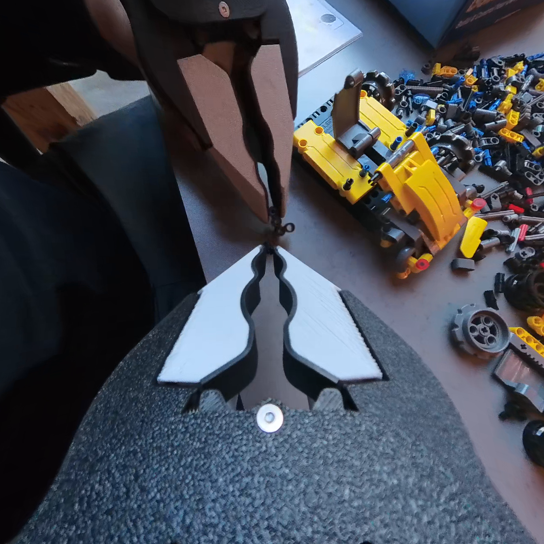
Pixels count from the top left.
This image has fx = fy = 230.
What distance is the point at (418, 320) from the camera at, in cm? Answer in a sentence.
The point at (418, 320) has a depth from the camera of 17.7cm.

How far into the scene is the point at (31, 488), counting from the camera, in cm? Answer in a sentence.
The z-distance from the camera to the point at (31, 488) is 16.9cm.

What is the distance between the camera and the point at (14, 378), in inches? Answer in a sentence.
The range from the camera to the point at (14, 378) is 5.6in.

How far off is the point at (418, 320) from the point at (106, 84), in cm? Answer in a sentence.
The segment joining the point at (106, 84) and the point at (418, 320) has a length of 148.1cm.

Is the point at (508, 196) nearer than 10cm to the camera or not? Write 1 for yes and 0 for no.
0

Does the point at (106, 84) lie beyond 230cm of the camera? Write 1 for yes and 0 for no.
0

